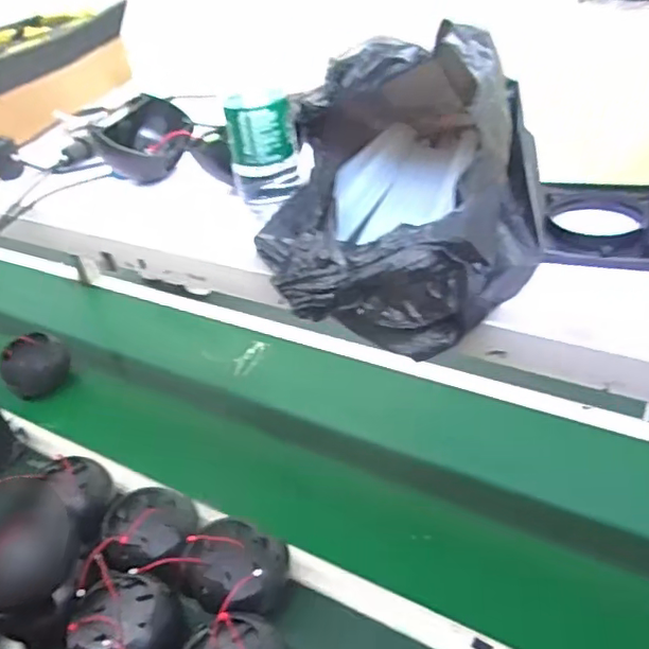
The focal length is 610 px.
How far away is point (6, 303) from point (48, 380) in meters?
0.37

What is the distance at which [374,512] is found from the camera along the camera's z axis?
1.19 meters

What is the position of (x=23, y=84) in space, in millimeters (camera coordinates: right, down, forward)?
(-433, -346, 874)

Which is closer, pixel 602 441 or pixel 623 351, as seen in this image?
pixel 623 351

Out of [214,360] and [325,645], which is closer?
[325,645]

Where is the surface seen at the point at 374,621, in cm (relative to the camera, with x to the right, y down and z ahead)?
(6.5, 38.6, 78.7)

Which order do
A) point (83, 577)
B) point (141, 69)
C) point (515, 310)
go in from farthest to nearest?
point (141, 69) → point (83, 577) → point (515, 310)

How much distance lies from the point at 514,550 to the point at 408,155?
70.3cm

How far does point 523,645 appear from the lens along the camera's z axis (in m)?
1.02

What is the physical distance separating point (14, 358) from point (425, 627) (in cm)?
87.6

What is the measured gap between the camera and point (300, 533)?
48.81 inches

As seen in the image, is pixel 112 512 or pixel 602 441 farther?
pixel 602 441

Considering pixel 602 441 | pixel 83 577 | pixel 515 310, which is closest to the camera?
pixel 515 310

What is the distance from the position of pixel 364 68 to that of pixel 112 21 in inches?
28.32

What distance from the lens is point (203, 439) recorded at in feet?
4.28

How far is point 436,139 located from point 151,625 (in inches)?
26.49

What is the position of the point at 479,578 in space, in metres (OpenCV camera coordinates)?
(0.272, 0.445, 1.062)

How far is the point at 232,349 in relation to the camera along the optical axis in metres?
1.43

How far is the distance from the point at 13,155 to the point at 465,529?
0.93 m

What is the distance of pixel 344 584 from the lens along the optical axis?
0.81 m

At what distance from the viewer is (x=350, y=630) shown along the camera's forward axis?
0.80 meters

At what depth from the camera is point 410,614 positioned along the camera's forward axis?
0.77 m

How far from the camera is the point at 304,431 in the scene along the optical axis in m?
1.27
